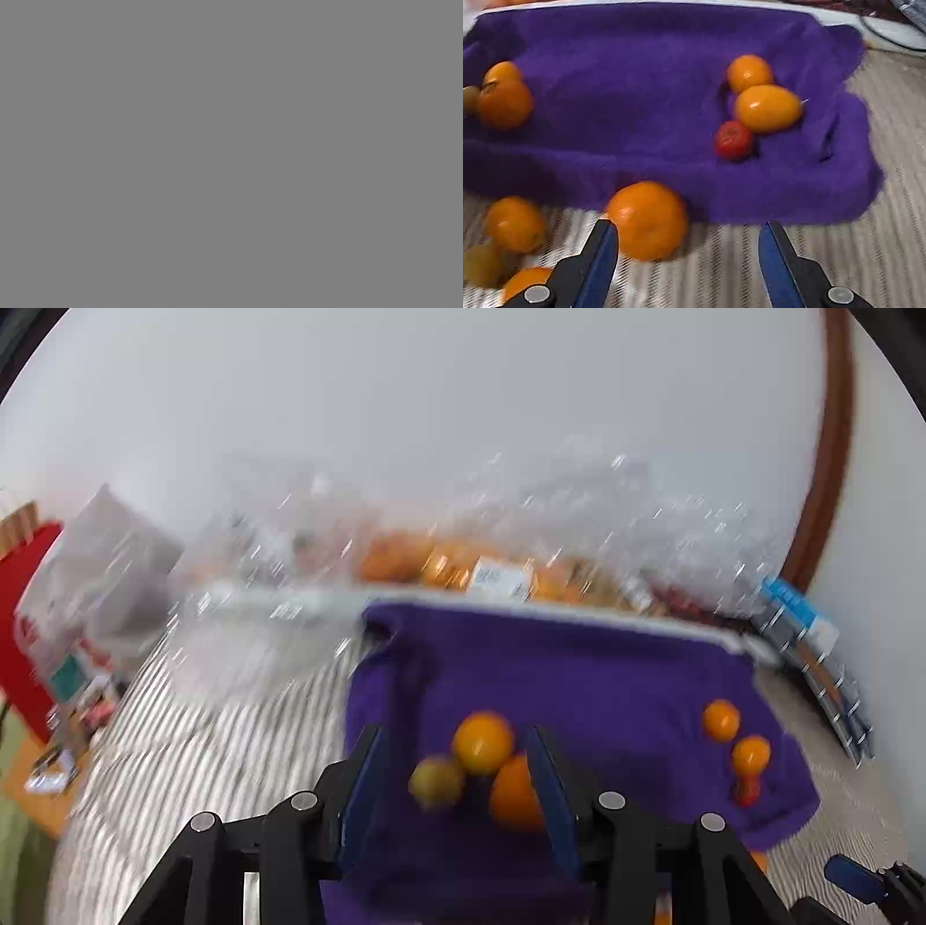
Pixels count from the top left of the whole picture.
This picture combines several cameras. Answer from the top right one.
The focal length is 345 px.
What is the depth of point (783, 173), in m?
0.167
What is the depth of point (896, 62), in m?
0.312
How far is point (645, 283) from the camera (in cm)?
16.5
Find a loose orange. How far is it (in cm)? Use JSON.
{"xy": [647, 220], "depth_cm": 15.8}
